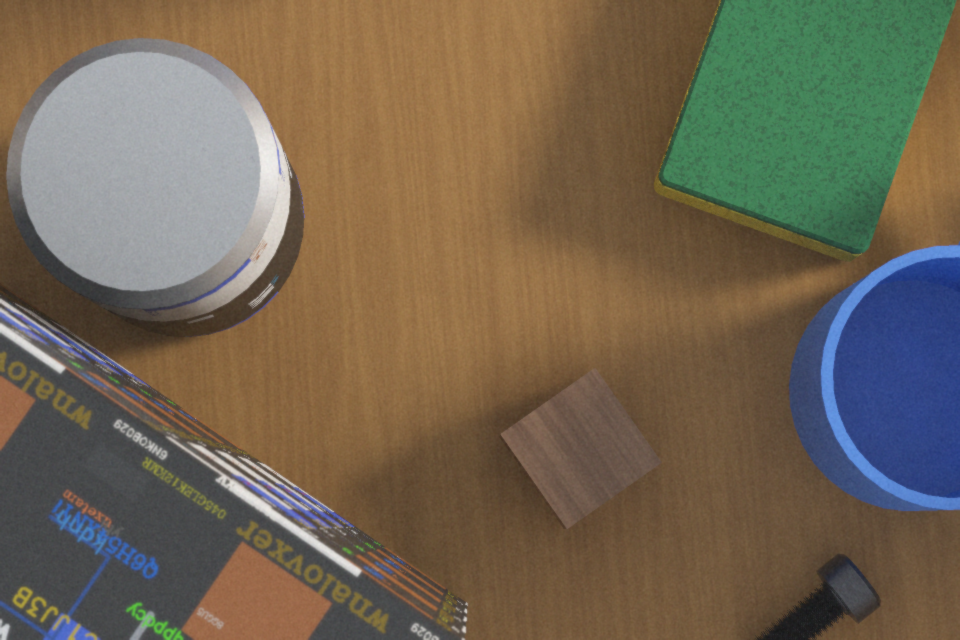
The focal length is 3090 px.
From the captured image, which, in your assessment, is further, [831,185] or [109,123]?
[831,185]

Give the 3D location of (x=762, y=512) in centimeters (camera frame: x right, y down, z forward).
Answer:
(7.9, 5.4, 86.3)

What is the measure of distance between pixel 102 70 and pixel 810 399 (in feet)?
0.68

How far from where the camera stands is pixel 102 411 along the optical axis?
1.918ft

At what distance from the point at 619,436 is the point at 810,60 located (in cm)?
11.5

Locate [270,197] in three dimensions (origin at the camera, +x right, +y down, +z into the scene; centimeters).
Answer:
(-5.1, -3.0, 74.9)

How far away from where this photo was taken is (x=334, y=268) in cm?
86.7

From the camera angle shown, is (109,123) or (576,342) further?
(576,342)

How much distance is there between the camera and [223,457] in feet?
2.26

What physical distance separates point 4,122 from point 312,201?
89mm

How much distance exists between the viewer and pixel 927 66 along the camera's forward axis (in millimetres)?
841

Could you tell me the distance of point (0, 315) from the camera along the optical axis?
2.054 feet

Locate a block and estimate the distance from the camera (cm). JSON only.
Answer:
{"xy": [580, 449], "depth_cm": 83.3}

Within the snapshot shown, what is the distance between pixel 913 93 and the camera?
0.84m

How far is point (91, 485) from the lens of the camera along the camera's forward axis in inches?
22.98

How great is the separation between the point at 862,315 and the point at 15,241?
0.24 m

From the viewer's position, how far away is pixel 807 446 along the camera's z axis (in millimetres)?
854
